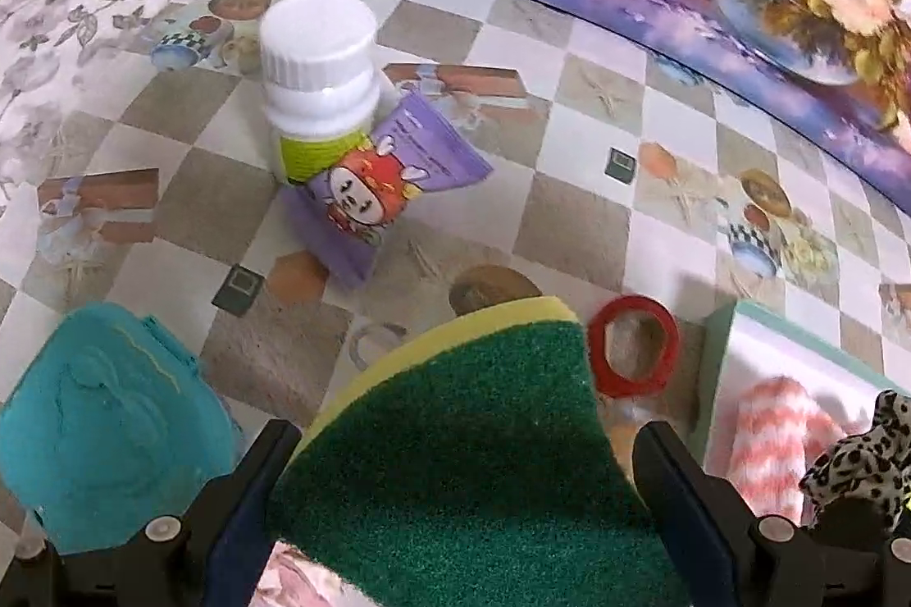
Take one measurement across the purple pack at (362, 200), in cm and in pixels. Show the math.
Actual size ≈ 9.7 cm
Edges: (307, 248), (451, 125)
Size in pixels = √((451 - 307)² + (248 - 125)²) = 189 px
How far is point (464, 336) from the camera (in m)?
0.087
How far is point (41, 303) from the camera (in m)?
0.206
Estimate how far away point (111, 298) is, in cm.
21.7
